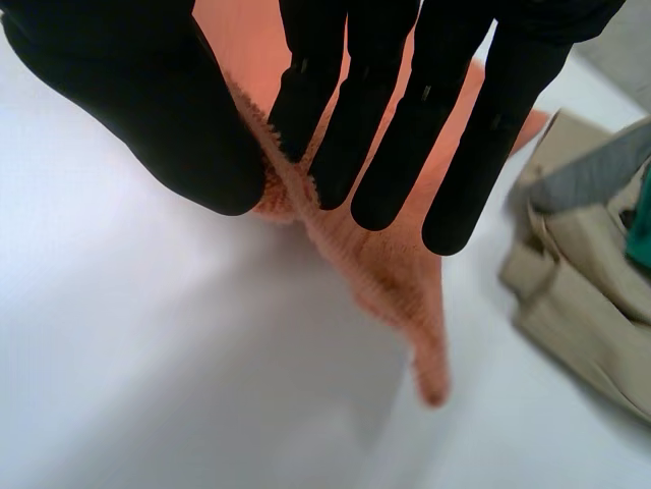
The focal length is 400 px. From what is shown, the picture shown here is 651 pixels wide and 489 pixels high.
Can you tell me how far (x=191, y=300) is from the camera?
0.690 feet

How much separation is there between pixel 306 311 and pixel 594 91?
0.511 m

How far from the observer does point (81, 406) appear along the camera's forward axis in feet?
0.592

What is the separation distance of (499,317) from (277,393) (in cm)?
15.0

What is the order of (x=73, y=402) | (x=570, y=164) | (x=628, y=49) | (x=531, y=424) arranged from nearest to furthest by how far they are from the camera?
(x=73, y=402), (x=531, y=424), (x=570, y=164), (x=628, y=49)

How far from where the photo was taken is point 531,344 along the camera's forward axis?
0.839 ft

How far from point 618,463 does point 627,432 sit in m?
0.021

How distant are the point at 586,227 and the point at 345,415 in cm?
20.1

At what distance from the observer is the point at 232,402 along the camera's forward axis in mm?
197

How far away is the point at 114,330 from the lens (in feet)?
0.640

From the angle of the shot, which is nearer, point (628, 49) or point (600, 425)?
point (600, 425)

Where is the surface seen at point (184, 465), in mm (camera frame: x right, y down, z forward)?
(-63, 102, 182)

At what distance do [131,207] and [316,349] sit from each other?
12.9 cm

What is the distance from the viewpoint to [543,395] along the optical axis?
0.243m

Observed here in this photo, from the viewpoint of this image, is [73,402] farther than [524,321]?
No

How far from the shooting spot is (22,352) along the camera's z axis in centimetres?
18.2

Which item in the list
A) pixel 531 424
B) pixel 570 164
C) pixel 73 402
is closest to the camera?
pixel 73 402

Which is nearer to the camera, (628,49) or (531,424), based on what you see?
(531,424)

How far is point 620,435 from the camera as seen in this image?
0.246 metres

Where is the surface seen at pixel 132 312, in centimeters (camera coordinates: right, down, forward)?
(-9.5, 3.6, 20.0)

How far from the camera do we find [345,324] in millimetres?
229

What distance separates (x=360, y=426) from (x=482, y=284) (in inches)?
4.79

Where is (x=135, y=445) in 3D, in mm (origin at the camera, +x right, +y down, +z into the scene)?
(-85, 93, 180)
